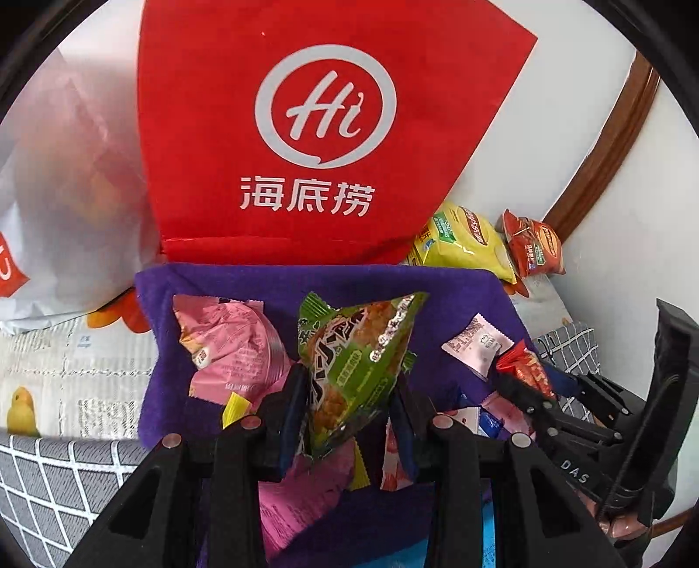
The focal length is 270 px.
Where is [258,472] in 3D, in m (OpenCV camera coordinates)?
(-0.024, 0.048, 0.062)

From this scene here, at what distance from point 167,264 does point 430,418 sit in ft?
0.643

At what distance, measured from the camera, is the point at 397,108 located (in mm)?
131

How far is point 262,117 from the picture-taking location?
0.120 metres

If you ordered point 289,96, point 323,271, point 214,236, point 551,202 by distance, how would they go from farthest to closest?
point 551,202, point 323,271, point 214,236, point 289,96

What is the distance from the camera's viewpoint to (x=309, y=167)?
6.19 inches

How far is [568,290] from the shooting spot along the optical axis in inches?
18.48

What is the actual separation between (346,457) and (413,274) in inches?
6.83

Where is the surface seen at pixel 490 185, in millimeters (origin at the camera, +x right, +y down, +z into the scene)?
(236, -193, 360)

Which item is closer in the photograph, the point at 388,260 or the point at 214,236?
the point at 214,236

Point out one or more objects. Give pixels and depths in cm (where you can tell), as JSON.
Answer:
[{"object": "purple cloth bin", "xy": [306, 279], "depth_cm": 20.8}, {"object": "pink packet", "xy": [228, 345], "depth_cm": 13.8}, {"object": "green snack packet", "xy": [354, 355]}]

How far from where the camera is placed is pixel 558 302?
0.389 metres

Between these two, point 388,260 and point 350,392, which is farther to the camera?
point 388,260

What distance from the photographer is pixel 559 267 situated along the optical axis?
420 millimetres

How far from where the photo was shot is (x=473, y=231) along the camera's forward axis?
1.035 ft

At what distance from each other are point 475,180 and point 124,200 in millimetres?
436

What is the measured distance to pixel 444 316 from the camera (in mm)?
258
